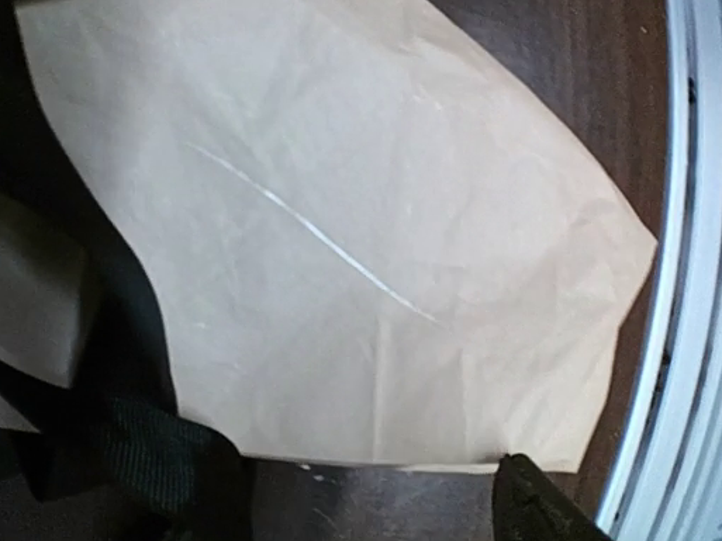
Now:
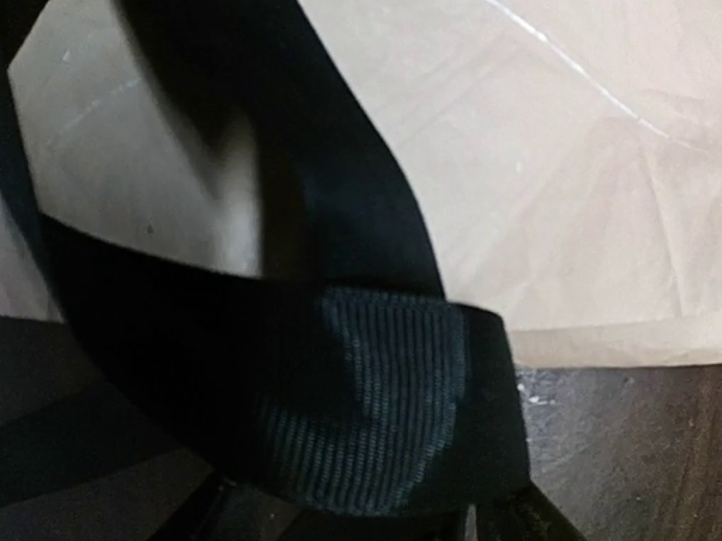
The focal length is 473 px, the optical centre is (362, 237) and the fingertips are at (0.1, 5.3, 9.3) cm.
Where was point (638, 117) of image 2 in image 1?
[388, 289]
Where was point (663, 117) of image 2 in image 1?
[415, 288]
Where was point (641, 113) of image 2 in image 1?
[392, 285]
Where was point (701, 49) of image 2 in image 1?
[485, 214]
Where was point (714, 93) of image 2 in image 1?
[483, 260]
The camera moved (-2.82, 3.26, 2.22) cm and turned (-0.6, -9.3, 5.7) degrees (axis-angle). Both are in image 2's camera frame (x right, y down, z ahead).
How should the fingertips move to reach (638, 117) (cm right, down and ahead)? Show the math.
Same point in image 1: (388, 289)
Lens distortion: too large to triangulate
Estimated depth ≈ 7.3 cm
Right of the camera ≈ 4.9 cm
Down from the camera ≈ -2.2 cm
Offset = (right, down, depth) - fingertips = (4.9, -2.2, 7.3) - (0.1, 5.3, 9.3) = (4.8, -7.5, -2.0) cm
Between the fingers? no
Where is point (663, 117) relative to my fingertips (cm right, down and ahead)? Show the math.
Same point in image 1: (415, 288)
Lens distortion: too large to triangulate
Estimated depth ≈ 7.4 cm
Right of the camera ≈ 5.6 cm
Down from the camera ≈ -2.2 cm
Offset = (right, down, depth) - fingertips = (5.6, -2.2, 7.4) - (0.1, 5.3, 9.3) = (5.5, -7.5, -1.9) cm
Between the fingers? no
